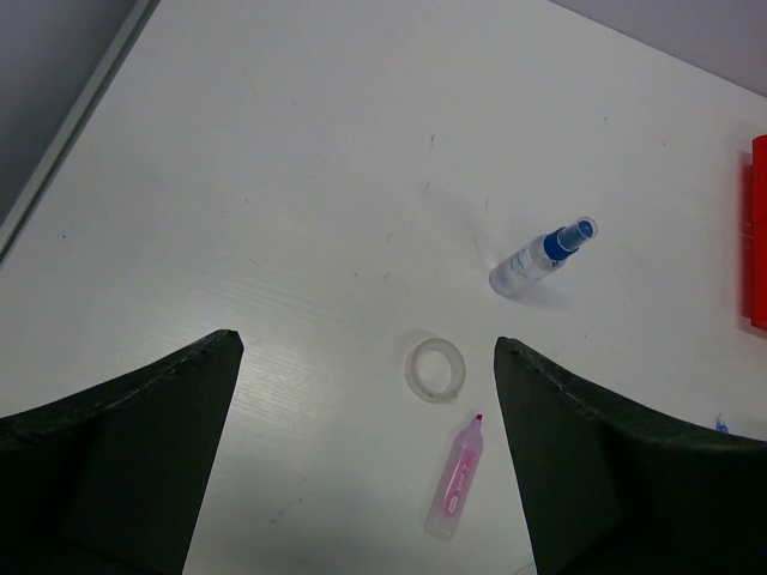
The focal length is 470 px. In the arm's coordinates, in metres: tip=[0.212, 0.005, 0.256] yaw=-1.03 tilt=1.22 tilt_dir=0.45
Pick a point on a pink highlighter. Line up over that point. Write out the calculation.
Pink highlighter: at (451, 496)
Going straight down, the gripper lands at: (301, 407)
Offset right in the picture ≈ 0.125 m
Offset up in the picture ≈ -0.067 m
Picture right, in the arm's axes = (cos(yaw), sin(yaw)) = (cos(-1.03), sin(-1.03)) = (0.515, -0.857)
Picture up, in the arm's axes = (-sin(yaw), cos(yaw)) = (0.857, 0.515)
Move = offset right * picture right + offset up * picture up = 0.125 * (0.515, -0.857) + (-0.067) * (0.857, 0.515) = (0.007, -0.142) m
New position = tip + move = (0.212, 0.005) + (0.007, -0.142) = (0.219, -0.137) m
Length of the move = sqrt(0.007^2 + (-0.142)^2) = 0.142 m
Lined up already (within 0.02 m)? 0.142 >= 0.02, so no
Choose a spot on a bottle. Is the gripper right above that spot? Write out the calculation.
Bottle: at (549, 250)
Going straight down, the gripper lands at: (301, 407)
Offset right in the picture ≈ 0.173 m
Offset up in the picture ≈ 0.115 m
Picture right, in the arm's axes = (cos(yaw), sin(yaw)) = (cos(-1.03), sin(-1.03)) = (0.515, -0.857)
Picture up, in the arm's axes = (-sin(yaw), cos(yaw)) = (0.857, 0.515)
Move = offset right * picture right + offset up * picture up = 0.173 * (0.515, -0.857) + 0.115 * (0.857, 0.515) = (0.188, -0.089) m
New position = tip + move = (0.212, 0.005) + (0.188, -0.089) = (0.400, -0.084) m
Length of the move = sqrt(0.188^2 + (-0.089)^2) = 0.208 m
Lined up (within 0.02 m)? 0.208 >= 0.02, so no
